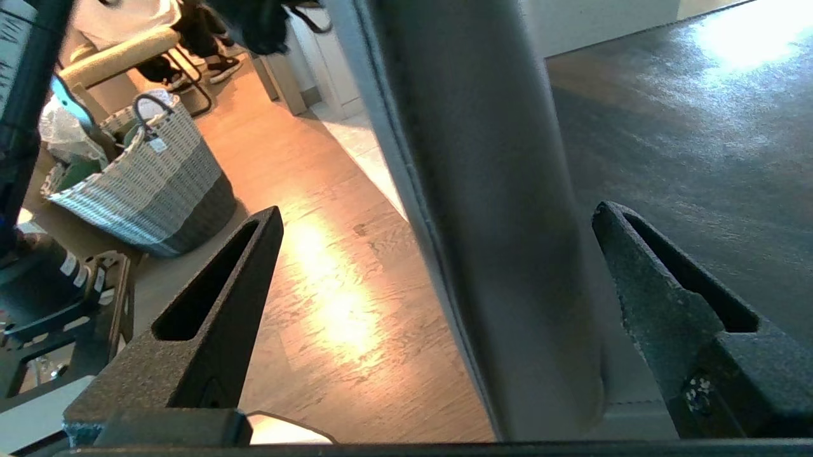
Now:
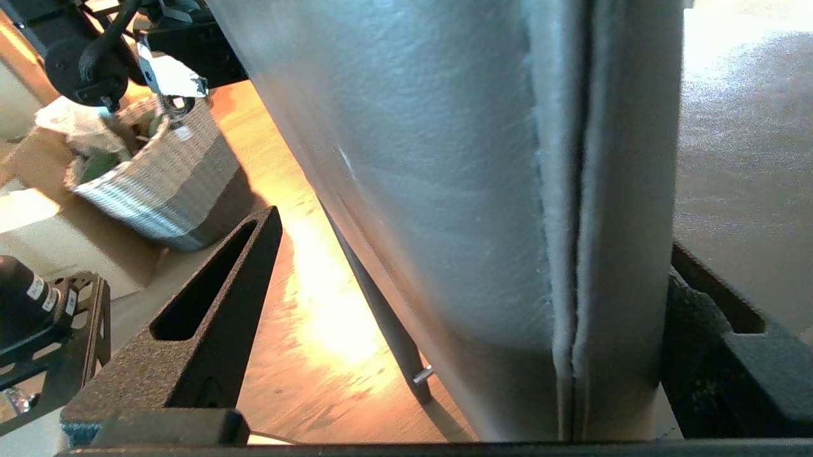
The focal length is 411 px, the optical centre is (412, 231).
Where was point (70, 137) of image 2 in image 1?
[50, 145]
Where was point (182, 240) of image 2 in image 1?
[158, 248]
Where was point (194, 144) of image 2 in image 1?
[171, 155]
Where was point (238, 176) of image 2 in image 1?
[219, 184]
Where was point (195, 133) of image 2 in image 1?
[172, 144]
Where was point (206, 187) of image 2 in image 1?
[182, 197]
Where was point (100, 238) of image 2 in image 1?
[76, 243]
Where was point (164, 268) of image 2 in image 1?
[141, 274]
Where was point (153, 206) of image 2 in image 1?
[125, 215]
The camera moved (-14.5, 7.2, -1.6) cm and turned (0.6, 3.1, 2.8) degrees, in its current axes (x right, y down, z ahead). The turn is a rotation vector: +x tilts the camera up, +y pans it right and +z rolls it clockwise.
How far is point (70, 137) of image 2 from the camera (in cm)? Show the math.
Same point in image 1: (50, 145)
Lens distortion: too large to triangulate
Estimated depth ≈ 102.0 cm
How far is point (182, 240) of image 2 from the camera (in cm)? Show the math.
Same point in image 1: (158, 248)
Lens distortion: small
Without the rotation = (158, 248) rotated by (-0.6, -3.1, -2.8) degrees = (127, 266)
Shift in x = 127 - 182 = -55 px
Pixels from centre = 127 - 412 = -285 px
Depth = (focal length · move right - pixels from centre · move ahead) / shift = (411 · (-14.5) - (-285) · (-1.6)) / (-55) = (-5959.5 - 456) / (-55) = -6415.5 / (-55) = 116.6 cm
